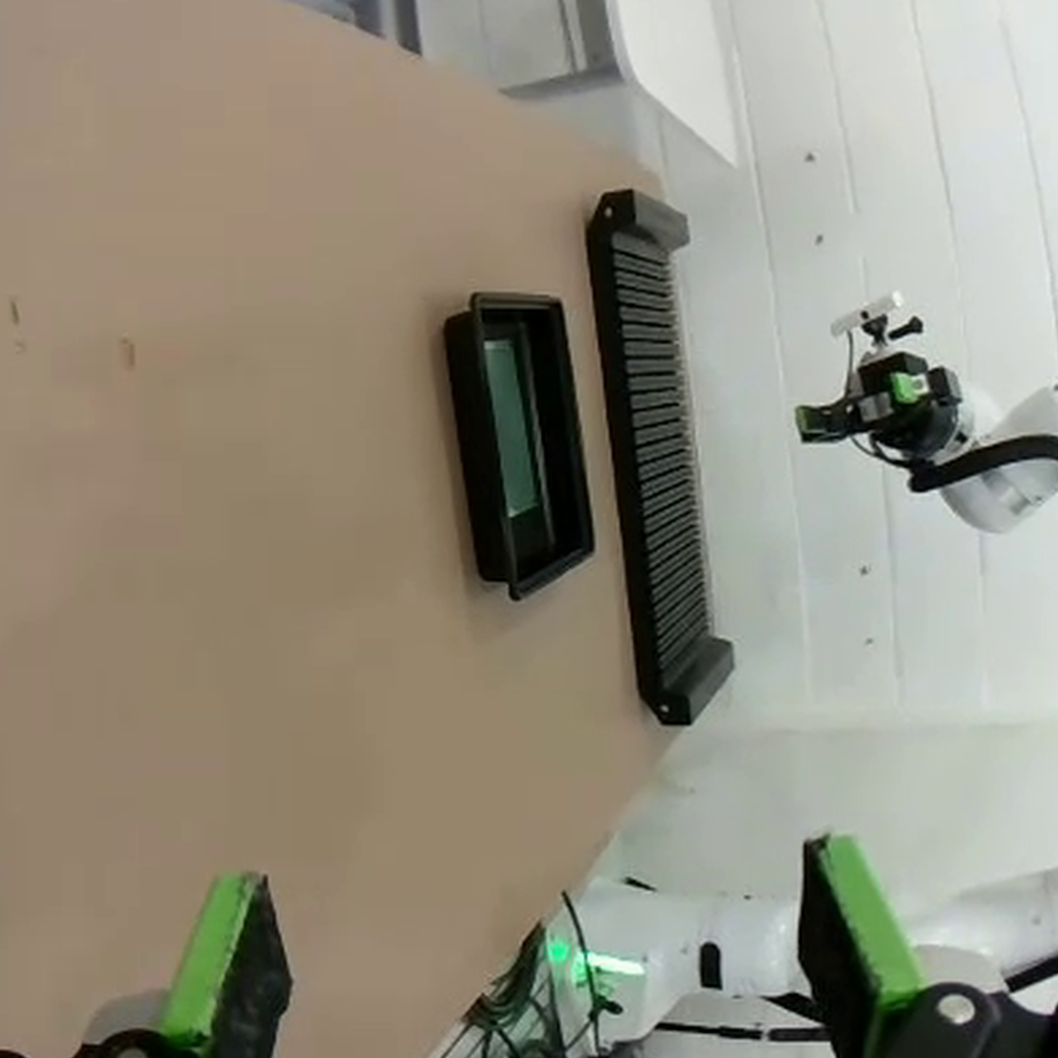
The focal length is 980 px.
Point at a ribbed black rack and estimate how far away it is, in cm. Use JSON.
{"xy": [634, 228], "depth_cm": 80.1}
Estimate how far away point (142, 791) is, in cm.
34.6
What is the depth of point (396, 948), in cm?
50.0
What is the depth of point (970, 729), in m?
1.92
